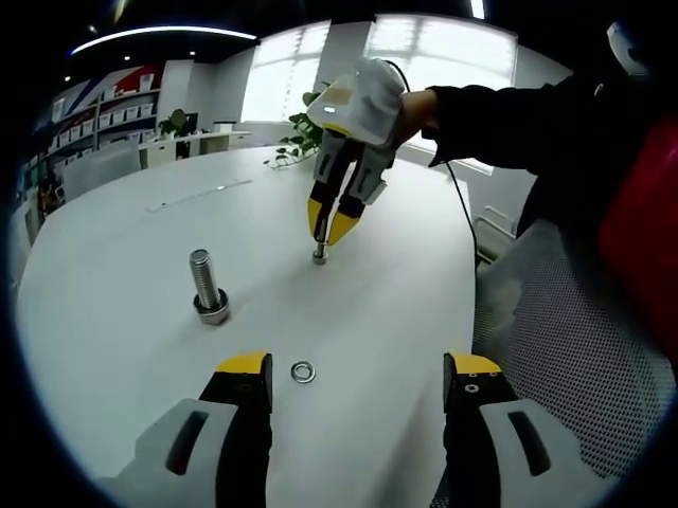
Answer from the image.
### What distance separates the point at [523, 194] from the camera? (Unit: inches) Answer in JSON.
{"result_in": 69.8}

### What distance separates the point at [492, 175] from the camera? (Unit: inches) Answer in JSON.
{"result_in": 74.4}

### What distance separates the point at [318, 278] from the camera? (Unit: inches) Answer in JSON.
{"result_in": 10.2}

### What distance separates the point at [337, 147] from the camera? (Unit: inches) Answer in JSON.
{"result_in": 8.7}

